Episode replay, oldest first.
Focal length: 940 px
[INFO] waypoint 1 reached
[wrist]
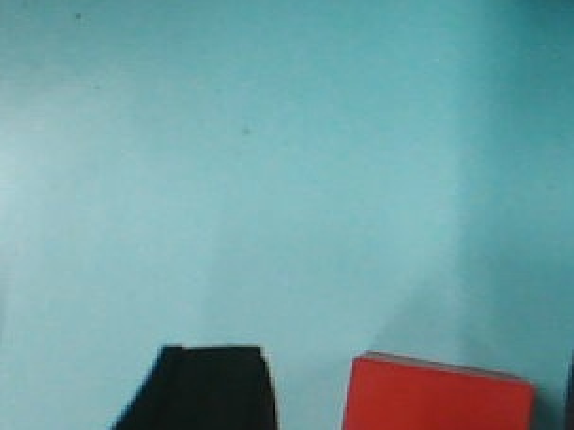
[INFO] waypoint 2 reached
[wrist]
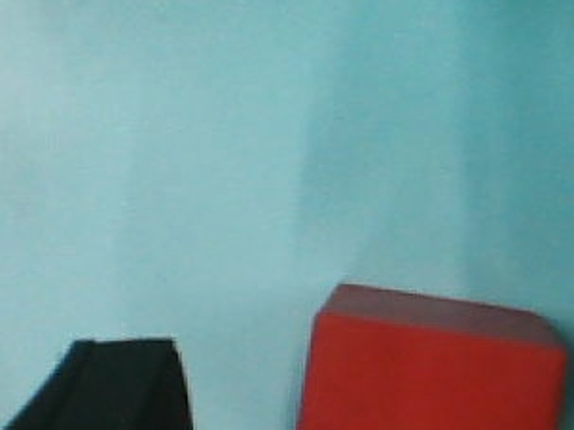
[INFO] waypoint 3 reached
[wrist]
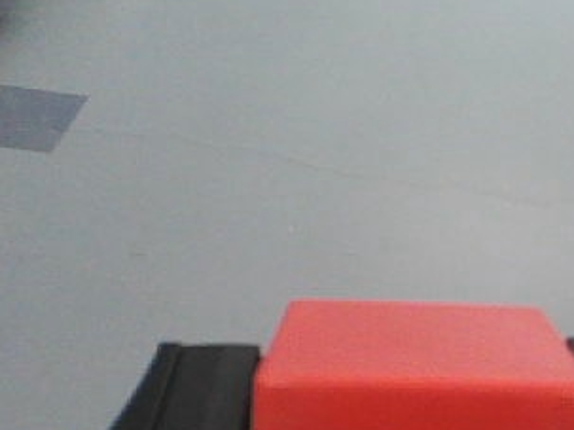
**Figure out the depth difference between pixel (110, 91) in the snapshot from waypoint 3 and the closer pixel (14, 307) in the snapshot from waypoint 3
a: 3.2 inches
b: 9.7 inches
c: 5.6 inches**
b

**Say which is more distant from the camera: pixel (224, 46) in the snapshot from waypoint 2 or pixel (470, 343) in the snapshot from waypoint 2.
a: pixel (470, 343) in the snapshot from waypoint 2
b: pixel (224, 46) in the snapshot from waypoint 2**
b

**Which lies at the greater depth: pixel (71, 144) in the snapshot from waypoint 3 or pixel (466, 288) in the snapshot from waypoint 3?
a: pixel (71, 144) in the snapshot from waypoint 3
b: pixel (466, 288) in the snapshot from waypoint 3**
a

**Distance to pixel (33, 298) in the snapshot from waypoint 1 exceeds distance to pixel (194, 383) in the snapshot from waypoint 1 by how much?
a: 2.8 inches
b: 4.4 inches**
b

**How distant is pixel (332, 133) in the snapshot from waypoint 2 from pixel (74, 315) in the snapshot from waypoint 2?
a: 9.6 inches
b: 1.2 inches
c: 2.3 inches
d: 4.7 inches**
c

